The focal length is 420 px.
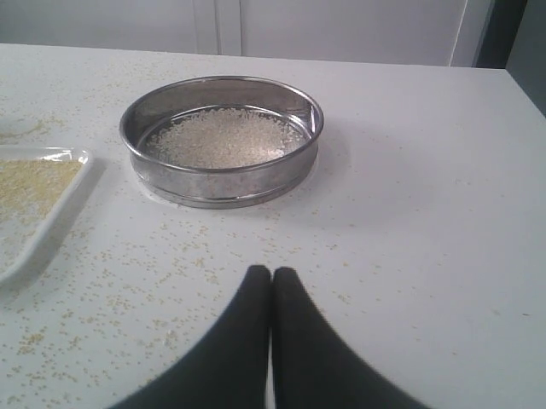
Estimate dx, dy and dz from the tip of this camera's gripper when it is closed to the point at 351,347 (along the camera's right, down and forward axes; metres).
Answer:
(0.052, 0.072, 0.153)

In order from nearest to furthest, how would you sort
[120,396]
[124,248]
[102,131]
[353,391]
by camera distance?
[353,391] → [120,396] → [124,248] → [102,131]

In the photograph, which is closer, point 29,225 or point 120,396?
point 120,396

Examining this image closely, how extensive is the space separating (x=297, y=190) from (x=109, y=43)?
3.035 ft

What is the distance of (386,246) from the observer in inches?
13.59

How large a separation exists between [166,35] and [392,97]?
71.7 centimetres

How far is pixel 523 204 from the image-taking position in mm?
390

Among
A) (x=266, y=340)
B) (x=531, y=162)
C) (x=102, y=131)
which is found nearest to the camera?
(x=266, y=340)

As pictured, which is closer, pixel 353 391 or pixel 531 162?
pixel 353 391

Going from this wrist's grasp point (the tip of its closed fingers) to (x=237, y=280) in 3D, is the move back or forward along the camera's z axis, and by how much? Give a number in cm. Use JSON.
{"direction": "forward", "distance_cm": 19.7}

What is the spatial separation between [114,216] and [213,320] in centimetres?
14.8

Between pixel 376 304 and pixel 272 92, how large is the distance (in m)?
0.30

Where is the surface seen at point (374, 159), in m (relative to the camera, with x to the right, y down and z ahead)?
(0.110, -0.029, 0.450)

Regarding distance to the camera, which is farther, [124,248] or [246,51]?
[246,51]

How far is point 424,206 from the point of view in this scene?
38.7 cm

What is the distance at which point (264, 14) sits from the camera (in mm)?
1015

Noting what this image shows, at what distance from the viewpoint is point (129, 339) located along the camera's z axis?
0.913ft

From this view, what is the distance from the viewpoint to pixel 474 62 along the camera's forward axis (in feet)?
3.33

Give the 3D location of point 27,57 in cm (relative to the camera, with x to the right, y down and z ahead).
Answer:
(-40.0, -21.1, 69.5)

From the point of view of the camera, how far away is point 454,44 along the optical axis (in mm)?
998

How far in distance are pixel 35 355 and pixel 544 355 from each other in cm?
32.3

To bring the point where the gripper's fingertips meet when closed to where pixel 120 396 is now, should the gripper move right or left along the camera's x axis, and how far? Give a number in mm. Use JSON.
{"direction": "left", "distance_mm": 88}

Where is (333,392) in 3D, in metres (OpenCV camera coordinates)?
(0.009, 0.030, 0.062)

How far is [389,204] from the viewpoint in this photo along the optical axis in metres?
0.39

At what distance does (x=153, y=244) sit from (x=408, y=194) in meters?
0.24

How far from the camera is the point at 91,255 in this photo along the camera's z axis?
33.9 cm

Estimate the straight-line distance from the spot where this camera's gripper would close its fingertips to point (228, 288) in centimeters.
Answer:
19.9
